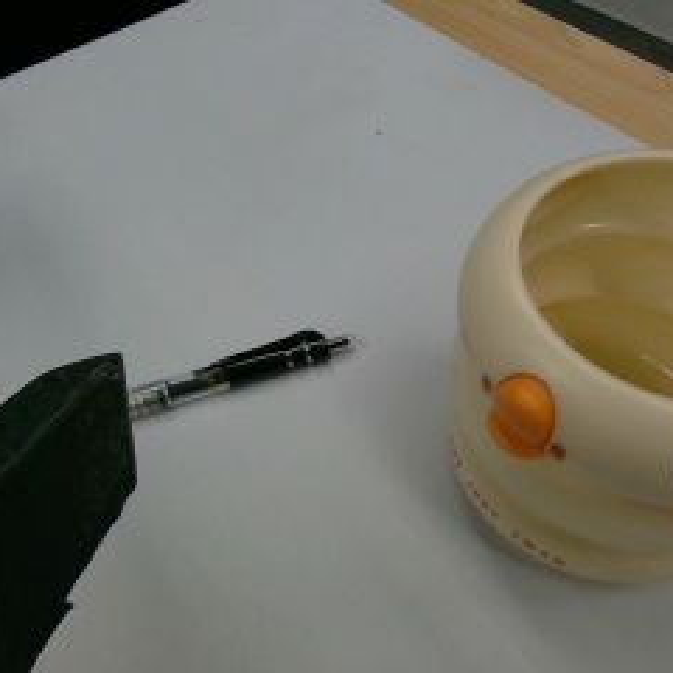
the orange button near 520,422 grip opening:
1.5 cm
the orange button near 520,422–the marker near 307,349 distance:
12.5 cm
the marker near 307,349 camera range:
24.8 cm
